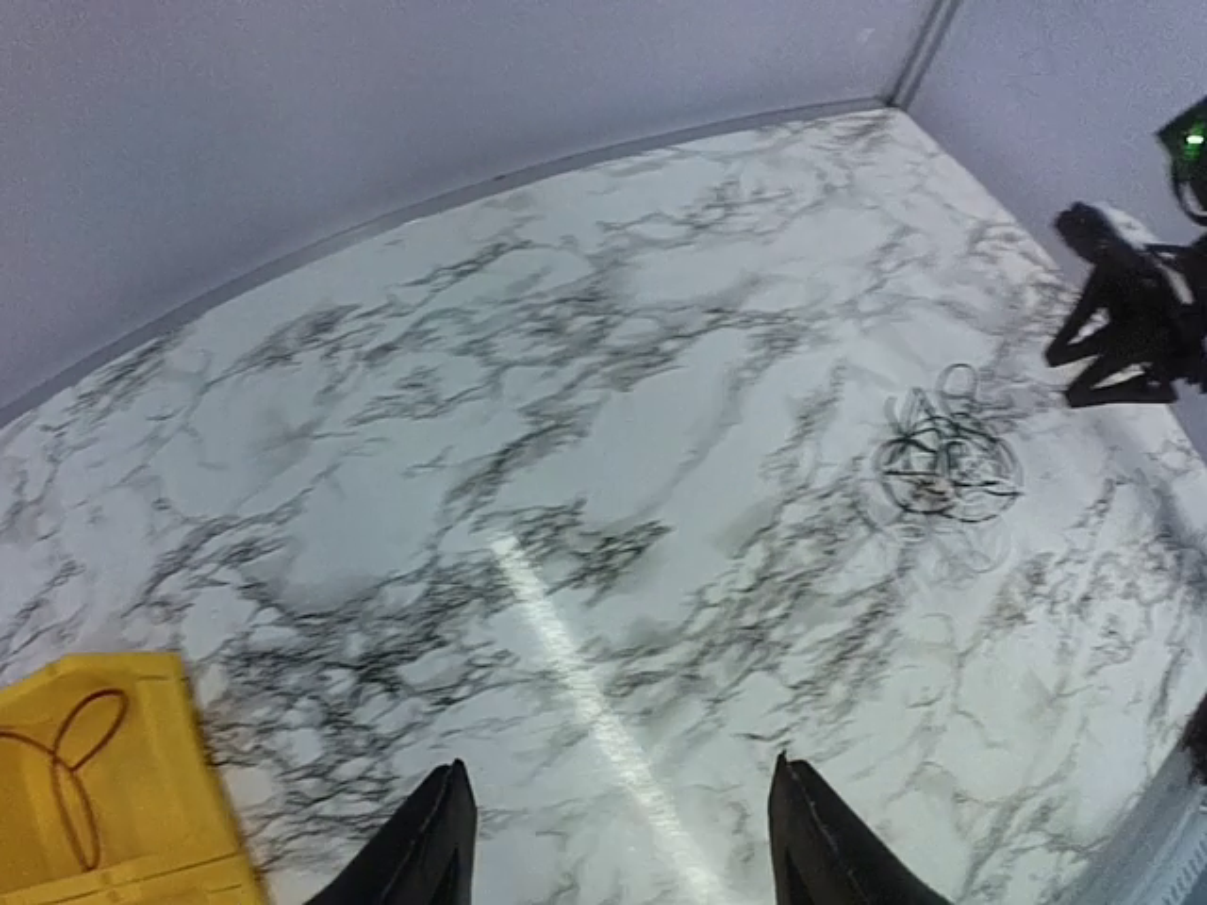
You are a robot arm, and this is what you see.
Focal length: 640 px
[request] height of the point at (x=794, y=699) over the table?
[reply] 0.0 cm.
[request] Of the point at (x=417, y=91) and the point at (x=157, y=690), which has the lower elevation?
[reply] The point at (x=157, y=690).
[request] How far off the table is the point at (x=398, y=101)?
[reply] 9.6 cm.
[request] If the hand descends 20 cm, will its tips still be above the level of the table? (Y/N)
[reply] Y.
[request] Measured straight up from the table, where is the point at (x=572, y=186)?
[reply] 0.0 cm.
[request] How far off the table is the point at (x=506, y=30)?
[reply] 13.4 cm.
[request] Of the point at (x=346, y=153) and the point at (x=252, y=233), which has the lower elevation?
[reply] The point at (x=252, y=233).
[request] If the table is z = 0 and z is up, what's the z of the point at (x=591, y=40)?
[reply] 11.0 cm.
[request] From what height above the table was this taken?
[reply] 36.4 cm.
